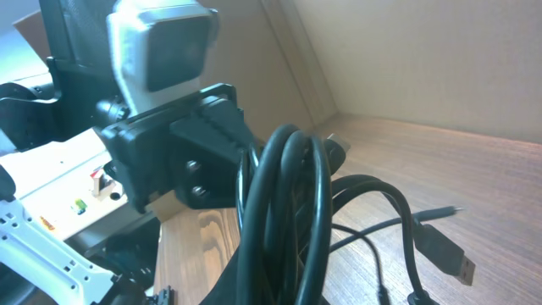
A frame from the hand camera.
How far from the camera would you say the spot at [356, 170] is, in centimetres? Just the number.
67.6
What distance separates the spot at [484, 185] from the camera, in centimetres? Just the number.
45.8
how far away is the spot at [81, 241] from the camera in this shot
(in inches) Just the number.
83.3
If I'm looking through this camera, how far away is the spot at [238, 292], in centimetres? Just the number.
6.2
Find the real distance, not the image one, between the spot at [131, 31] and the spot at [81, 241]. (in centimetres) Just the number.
253.2
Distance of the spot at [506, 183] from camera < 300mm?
no
